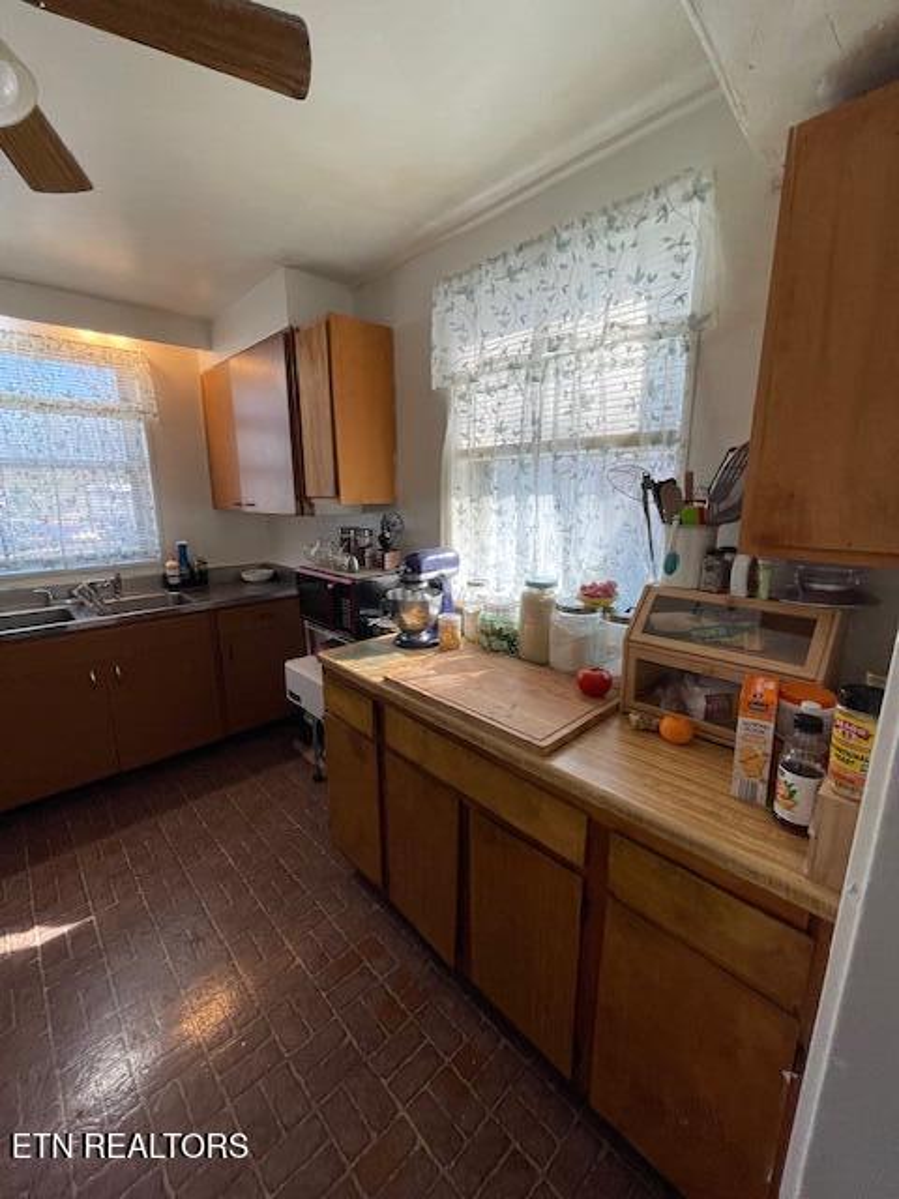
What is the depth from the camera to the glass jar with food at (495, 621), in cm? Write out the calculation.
Edge pixels: (498, 595), (498, 653)
Real span across the line of sight ≈ 20.2 cm
Span in the image = 653 - 595 = 58 px
Focal length ≈ 490 px
Distance from the camera = focal length · real span / span in the image = 490 · 20.2 / 58 = 170.7 cm
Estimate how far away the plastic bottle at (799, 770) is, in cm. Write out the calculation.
Edge pixels: (817, 712), (786, 826)
Real span across the line of sight ≈ 19.6 cm
Span in the image = √((817 - 786)² + (826 - 712)²) = 118 px
Distance from the camera = focal length · real span / span in the image = 490 · 19.6 / 118 = 81.4 cm
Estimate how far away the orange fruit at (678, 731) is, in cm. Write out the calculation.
Edge pixels: (658, 729), (695, 729)
Real span across the line of sight ≈ 8.3 cm
Span in the image = 695 - 658 = 37 px
Distance from the camera = focal length · real span / span in the image = 490 · 8.3 / 37 = 109.9 cm
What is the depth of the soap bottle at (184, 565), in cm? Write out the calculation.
Edge pixels: (180, 540), (186, 585)
Real span across the line of sight ≈ 26.9 cm
Span in the image = √((186 - 180)² + (585 - 540)²) = 45 px
Distance from the camera = focal length · real span / span in the image = 490 · 26.9 / 45 = 292.9 cm
